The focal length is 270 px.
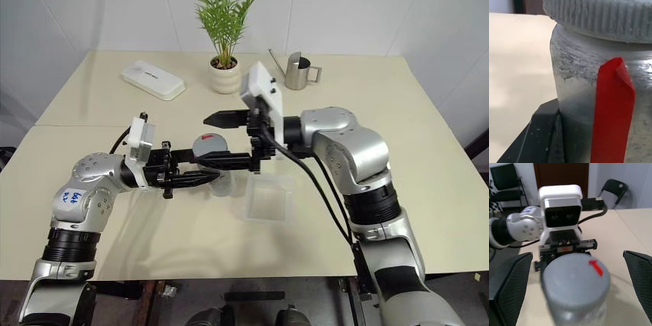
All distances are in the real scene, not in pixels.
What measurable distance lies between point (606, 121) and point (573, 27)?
0.024m

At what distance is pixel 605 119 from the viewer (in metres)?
0.065

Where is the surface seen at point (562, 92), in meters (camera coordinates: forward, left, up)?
(0.073, 0.002, -0.003)

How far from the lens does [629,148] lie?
0.221 feet

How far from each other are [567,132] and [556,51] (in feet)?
0.077

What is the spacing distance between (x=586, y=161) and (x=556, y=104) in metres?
0.021

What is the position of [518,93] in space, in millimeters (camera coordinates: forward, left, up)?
(348, 65, -16)

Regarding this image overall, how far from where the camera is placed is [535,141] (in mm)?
68

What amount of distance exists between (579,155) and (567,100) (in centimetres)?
1.7

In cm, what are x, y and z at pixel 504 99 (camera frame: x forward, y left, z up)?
(33.7, 8.0, -2.3)

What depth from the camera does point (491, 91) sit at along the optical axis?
0.357 metres

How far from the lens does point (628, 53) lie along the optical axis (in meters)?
0.060

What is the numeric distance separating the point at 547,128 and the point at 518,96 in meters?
0.276

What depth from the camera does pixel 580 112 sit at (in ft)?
0.227

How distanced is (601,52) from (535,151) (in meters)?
0.029

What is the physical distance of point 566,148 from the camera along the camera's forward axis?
81 mm

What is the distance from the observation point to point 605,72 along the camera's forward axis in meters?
0.061

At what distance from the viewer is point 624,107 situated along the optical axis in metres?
0.062
